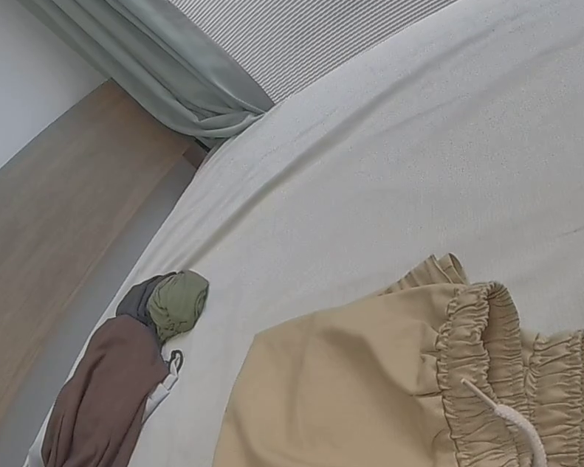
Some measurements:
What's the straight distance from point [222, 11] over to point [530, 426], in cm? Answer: ~142.1 centimetres.
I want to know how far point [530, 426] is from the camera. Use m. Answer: ~0.135 metres.
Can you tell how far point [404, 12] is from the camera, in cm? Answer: ~109.8 centimetres.
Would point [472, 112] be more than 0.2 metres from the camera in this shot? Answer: Yes.
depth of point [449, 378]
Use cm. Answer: ~16.8 centimetres.
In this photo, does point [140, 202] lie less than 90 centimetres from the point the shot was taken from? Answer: No.
